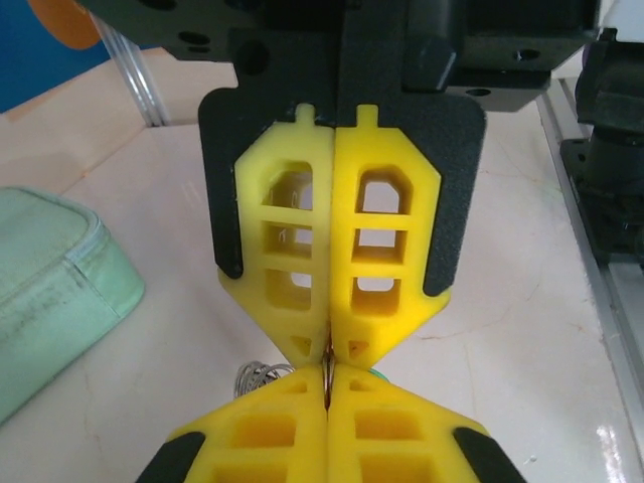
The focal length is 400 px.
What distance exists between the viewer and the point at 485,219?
0.390 m

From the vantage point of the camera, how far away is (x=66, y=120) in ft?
2.208

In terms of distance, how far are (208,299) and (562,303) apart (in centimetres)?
30.3

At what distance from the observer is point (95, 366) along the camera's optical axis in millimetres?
341

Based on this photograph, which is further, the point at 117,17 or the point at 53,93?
the point at 53,93

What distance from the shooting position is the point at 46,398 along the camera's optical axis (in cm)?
32.4

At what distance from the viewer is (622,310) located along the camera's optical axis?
0.946 ft

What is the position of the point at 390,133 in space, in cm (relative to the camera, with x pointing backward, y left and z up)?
(-6.9, -1.2, 1.9)

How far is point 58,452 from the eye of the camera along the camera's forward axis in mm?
286

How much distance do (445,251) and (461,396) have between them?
0.726 ft

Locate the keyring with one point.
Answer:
[328,364]

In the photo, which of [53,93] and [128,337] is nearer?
[128,337]

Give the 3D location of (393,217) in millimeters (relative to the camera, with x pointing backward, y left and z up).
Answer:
(-75, -14, 4)

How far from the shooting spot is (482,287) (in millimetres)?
328

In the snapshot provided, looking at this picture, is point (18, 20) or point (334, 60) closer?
point (334, 60)

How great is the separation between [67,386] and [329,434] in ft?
1.159

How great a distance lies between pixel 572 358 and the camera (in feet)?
0.874

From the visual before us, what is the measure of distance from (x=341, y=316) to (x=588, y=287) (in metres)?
0.302
